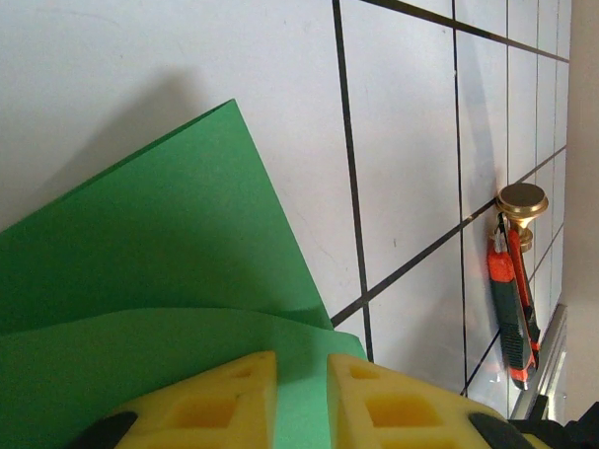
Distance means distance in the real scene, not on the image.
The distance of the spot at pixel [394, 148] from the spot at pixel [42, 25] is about 11.7 centimetres.
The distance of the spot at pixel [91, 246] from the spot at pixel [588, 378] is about 76.0 centimetres.
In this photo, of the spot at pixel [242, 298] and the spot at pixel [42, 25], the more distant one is the spot at pixel [242, 298].
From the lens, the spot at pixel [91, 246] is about 6.5 centimetres away.
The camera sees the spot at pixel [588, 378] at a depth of 60.3 centimetres.
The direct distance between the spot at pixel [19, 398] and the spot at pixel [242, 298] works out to 4.6 centimetres.
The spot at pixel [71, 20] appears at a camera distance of 6.3 centimetres.
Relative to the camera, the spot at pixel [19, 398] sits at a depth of 5.3 centimetres.
